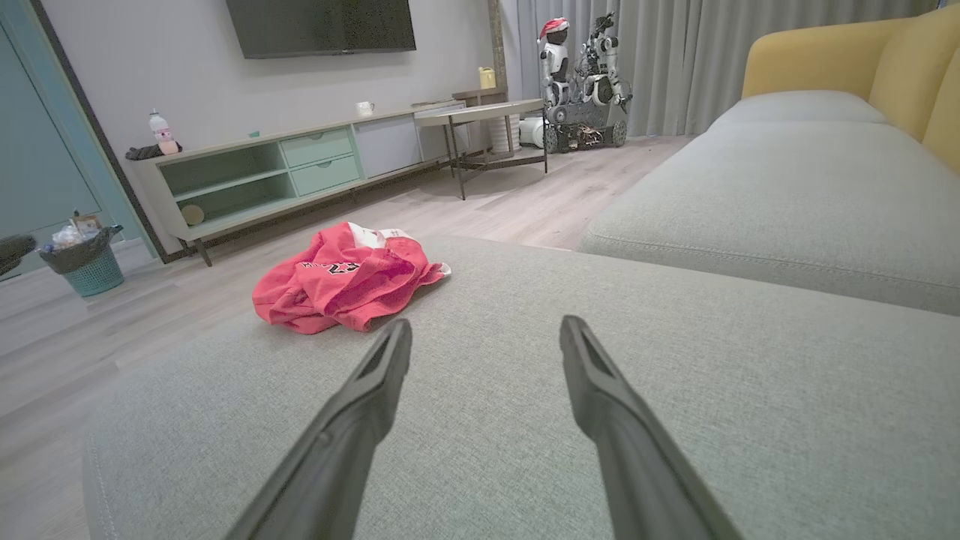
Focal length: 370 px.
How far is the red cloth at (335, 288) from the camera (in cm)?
37.0
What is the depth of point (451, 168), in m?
2.979
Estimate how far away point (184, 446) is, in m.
0.263
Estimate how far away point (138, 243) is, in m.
1.797
